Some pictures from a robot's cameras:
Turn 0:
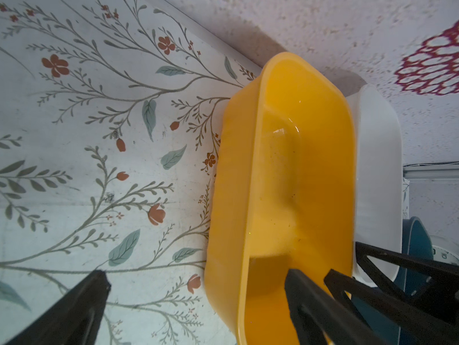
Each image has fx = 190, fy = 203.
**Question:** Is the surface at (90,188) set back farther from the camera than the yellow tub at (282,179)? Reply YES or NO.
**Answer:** NO

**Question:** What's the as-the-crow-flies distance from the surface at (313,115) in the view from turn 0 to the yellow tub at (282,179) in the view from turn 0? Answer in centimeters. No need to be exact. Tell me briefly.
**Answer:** That's roughly 8 cm.

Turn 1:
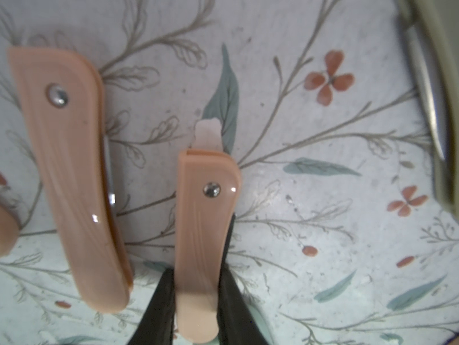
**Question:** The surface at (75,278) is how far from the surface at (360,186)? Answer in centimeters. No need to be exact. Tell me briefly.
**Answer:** Estimated: 13 cm.

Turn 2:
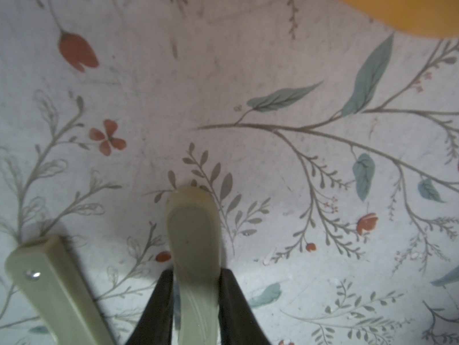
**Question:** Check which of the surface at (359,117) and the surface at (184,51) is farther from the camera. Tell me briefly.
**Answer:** I'd go with the surface at (359,117).

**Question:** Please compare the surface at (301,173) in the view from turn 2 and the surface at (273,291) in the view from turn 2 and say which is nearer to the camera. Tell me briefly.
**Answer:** That's the surface at (301,173) in the view from turn 2.

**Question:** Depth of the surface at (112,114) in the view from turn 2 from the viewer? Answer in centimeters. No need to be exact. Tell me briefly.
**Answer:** I'd estimate 6 cm.

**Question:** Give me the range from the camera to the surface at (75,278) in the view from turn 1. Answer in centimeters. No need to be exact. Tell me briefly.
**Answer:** 8 cm or so.

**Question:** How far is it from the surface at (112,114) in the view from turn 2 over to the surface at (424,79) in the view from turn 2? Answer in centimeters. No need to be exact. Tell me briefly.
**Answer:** Close to 12 cm.

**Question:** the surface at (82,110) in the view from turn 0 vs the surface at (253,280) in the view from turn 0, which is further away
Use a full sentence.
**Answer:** The surface at (253,280) in the view from turn 0, it's more distant.

